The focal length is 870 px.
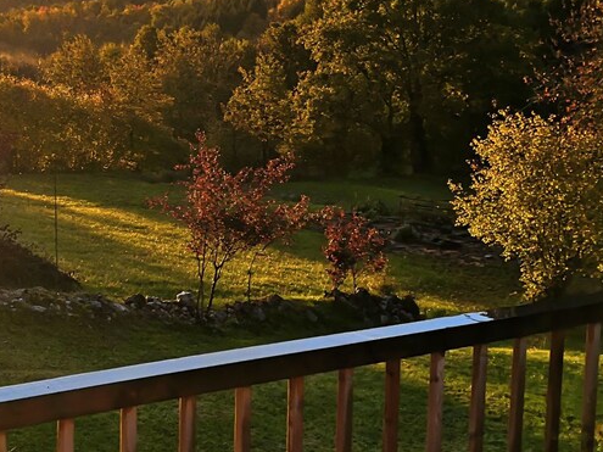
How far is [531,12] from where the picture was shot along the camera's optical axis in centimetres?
2276

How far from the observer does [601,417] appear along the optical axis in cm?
682

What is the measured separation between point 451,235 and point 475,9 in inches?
337

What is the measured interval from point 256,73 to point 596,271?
44.4 ft

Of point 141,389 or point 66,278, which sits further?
point 66,278

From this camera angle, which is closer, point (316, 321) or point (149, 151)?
point (316, 321)

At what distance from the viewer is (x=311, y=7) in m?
25.5

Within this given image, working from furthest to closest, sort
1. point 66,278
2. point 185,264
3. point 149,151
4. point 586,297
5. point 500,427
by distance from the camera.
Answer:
point 149,151 → point 185,264 → point 66,278 → point 500,427 → point 586,297

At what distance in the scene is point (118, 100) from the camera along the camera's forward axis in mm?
20695

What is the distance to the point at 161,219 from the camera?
1500cm

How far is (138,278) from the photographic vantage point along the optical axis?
10.6 m

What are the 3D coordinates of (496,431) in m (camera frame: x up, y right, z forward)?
(-1.38, 1.28, 6.34)

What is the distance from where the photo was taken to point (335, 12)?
22843 millimetres

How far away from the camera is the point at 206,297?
9930 millimetres

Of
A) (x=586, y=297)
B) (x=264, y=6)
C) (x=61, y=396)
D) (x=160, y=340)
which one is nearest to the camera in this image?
(x=61, y=396)

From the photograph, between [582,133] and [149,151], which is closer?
[582,133]

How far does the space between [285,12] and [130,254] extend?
19.3m

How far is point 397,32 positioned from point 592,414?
2015 centimetres

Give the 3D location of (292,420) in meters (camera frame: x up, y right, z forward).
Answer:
(-0.42, -0.03, 1.96)

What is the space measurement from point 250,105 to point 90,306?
13435 mm

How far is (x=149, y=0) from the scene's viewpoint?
39044 millimetres

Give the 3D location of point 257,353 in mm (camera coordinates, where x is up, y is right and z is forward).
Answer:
(-263, -97, 1842)

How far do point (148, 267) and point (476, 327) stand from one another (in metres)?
9.43
